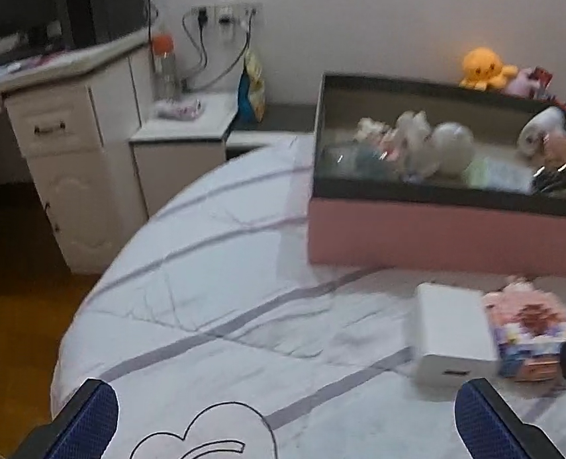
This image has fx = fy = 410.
In camera coordinates, the spot at pixel (55,438) has a depth of 7.3 cm.
From where the picture was taken, the spot at pixel (557,77) is about 118.3 cm away.
The range from the camera to the spot at pixel (423,90) is 38.9 cm.
The segment joining the spot at pixel (423,90) and the spot at pixel (495,77) has a length of 92.4 cm.
Looking at the spot at pixel (404,122) and the spot at pixel (495,77), what sits nearer the lens is the spot at pixel (404,122).
